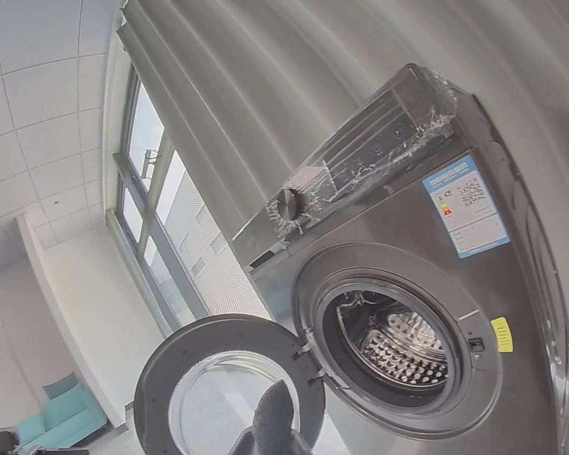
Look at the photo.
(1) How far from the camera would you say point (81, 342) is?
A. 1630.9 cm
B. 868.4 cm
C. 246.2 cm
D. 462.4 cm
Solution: C
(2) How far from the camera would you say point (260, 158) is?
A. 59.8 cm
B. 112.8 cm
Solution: B
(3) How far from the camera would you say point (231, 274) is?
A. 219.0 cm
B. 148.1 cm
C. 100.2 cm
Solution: A
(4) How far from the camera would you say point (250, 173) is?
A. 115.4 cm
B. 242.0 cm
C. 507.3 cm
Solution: A
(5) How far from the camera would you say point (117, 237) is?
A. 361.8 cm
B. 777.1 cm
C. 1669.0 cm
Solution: A
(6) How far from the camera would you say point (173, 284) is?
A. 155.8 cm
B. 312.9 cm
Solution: B
